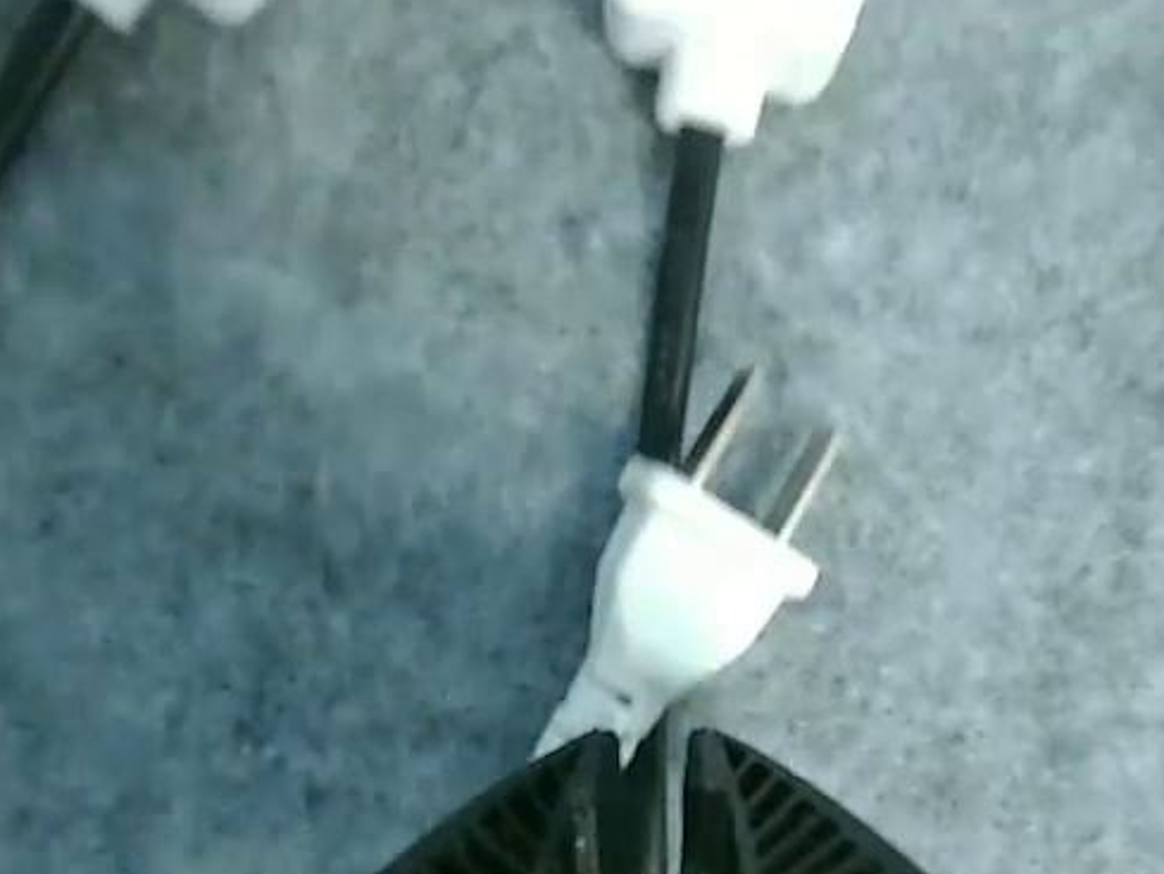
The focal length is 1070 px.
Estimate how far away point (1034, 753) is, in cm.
13.6
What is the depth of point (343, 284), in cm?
12.7
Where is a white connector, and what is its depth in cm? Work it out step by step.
Pixel: (691, 582)
Endpoints: (605, 551), (780, 606)
Size in the image = sqrt((780 - 605)**2 + (606 - 551)**2) = 183 px
Physical size ~ 2.1 cm
Depth = focal length * physical size / size in the image = 1070 * 2.1 / 183 = 12.3 cm
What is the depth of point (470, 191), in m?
0.127
